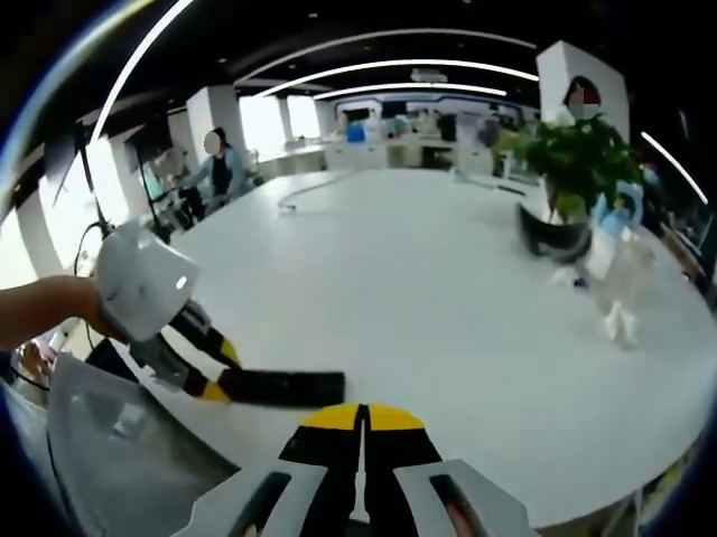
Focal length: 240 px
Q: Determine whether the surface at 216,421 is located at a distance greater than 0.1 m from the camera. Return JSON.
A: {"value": true}
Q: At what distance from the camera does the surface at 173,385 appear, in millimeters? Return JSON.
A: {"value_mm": 147}
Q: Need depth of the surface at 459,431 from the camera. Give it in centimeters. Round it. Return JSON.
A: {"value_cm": 17}
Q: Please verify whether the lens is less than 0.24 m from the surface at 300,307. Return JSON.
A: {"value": false}
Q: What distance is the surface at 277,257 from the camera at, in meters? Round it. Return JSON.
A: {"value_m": 0.45}
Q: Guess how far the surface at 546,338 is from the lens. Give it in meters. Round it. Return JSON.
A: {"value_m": 0.23}
